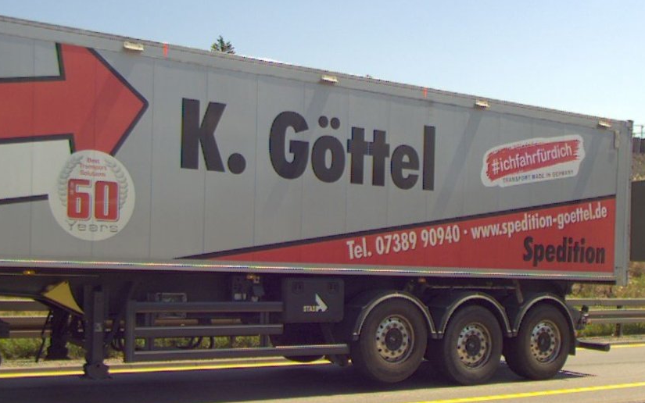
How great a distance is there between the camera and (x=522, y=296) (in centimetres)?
1116

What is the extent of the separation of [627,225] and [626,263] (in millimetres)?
556

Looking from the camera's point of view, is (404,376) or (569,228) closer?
(404,376)

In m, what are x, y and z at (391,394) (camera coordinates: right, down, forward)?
(0.79, 2.14, 8.77)

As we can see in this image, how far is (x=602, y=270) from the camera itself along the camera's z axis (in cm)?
1164

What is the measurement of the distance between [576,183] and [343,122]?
4009 millimetres

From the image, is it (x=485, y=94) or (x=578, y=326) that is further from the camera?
(x=578, y=326)

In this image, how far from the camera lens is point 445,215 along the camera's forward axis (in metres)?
9.96

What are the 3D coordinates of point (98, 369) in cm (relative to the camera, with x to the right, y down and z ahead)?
(-298, 214, 997)

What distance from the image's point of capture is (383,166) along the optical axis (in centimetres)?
936

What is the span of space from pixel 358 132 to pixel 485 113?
2092 mm

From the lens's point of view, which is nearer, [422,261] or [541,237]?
[422,261]

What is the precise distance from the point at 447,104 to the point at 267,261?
3182 millimetres

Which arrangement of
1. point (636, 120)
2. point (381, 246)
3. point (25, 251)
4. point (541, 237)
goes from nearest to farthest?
point (25, 251)
point (381, 246)
point (541, 237)
point (636, 120)

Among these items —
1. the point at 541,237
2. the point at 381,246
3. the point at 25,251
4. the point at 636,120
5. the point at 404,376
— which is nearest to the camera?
the point at 25,251

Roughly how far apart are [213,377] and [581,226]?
571cm

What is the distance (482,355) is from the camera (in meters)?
10.3

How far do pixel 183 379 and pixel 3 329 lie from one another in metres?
2.54

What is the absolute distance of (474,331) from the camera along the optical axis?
10.2 meters

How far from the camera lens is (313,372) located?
33.5 ft

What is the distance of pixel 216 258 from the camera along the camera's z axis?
8.33 m

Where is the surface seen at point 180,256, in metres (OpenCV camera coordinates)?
(-1.51, 0.56, 8.11)

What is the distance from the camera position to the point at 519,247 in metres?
10.7
